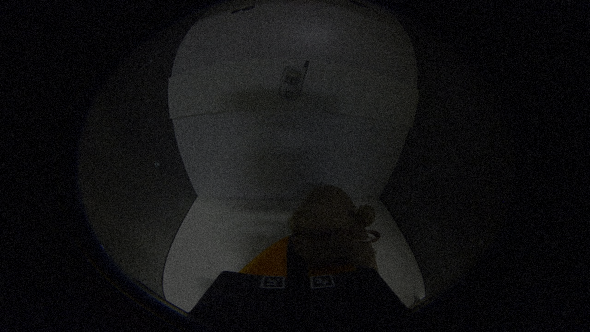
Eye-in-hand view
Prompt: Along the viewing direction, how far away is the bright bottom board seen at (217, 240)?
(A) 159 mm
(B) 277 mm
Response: A

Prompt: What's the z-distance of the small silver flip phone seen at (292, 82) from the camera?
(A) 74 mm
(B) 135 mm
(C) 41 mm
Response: B

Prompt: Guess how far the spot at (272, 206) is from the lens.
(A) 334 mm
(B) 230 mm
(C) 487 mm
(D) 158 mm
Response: B

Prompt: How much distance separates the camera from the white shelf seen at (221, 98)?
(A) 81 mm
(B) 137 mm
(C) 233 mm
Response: B

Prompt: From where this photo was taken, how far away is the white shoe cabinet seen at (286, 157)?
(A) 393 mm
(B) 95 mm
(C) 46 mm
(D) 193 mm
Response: D

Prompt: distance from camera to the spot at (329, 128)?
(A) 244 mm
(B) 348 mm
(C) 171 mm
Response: C

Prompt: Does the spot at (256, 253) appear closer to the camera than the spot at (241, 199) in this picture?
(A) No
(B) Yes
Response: B

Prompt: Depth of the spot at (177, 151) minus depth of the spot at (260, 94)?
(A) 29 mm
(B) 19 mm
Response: A

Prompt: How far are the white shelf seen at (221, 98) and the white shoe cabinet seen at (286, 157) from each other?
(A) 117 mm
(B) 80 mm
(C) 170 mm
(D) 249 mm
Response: A

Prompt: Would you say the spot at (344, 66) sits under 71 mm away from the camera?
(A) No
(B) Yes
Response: A

